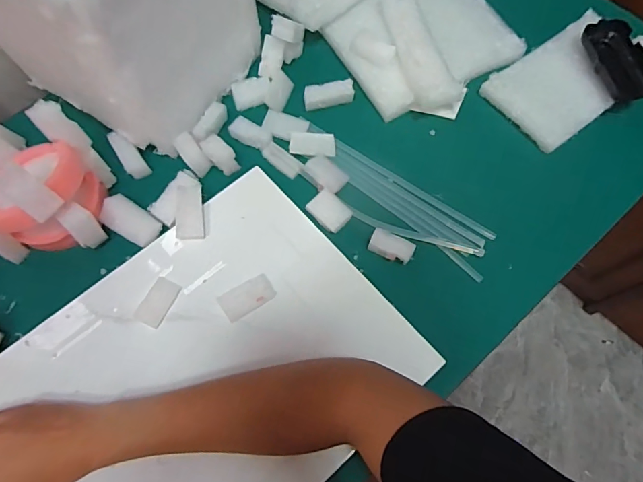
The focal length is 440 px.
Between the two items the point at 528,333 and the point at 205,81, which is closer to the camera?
the point at 205,81

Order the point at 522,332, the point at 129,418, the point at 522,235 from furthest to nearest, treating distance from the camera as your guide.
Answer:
the point at 522,332 > the point at 522,235 > the point at 129,418

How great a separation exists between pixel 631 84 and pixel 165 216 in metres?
0.56

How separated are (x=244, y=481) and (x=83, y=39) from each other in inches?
16.05

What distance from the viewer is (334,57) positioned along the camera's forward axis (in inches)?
22.94

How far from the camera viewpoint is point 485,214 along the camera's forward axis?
49.9 centimetres

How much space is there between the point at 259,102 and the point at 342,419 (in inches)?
15.21

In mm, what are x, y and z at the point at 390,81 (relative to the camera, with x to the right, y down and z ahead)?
(85, -196, 546)

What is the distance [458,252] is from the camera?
1.570 ft

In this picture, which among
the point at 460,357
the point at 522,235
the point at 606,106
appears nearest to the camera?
the point at 460,357

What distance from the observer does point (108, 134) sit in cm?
51.2

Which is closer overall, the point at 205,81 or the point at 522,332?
the point at 205,81

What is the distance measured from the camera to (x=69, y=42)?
37.1 centimetres

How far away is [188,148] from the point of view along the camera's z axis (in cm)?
51.1

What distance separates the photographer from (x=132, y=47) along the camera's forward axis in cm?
39.1

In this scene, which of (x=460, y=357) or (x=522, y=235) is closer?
(x=460, y=357)

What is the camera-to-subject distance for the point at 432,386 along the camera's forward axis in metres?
0.42

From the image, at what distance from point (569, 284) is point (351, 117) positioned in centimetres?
92.1

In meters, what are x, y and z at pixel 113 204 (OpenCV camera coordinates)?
(-0.229, -0.040, 0.480)

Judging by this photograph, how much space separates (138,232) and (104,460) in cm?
22.5

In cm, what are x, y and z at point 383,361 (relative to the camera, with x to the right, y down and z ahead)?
(6.1, 11.8, 43.1)

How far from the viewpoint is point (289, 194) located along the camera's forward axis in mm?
501

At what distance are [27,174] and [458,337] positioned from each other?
0.44m
